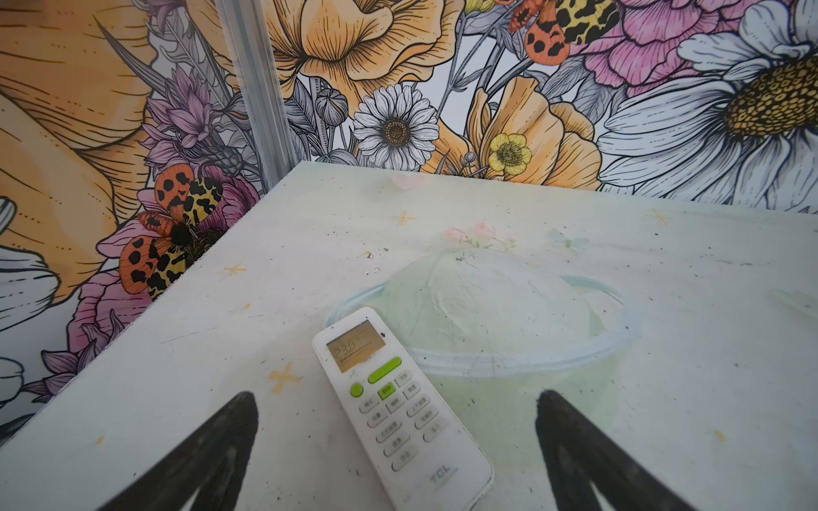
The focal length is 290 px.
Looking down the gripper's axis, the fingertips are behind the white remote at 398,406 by 0.063 m.
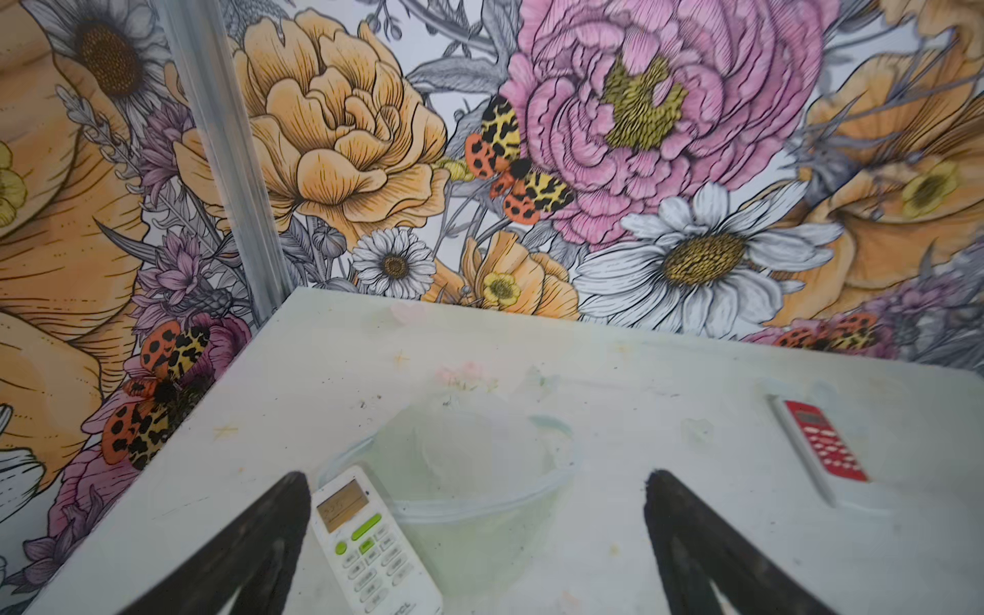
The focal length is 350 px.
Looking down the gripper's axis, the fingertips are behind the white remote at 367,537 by 0.121 m.
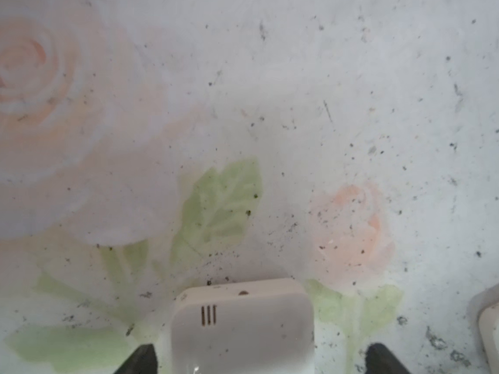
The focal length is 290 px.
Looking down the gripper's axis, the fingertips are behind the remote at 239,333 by 0.014 m.
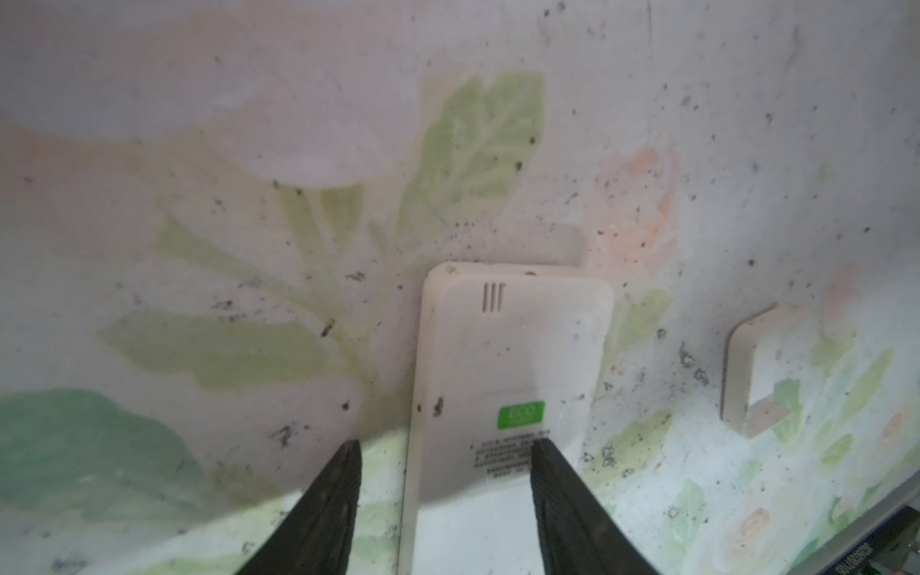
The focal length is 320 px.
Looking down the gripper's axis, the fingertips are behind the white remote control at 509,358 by 0.007 m.
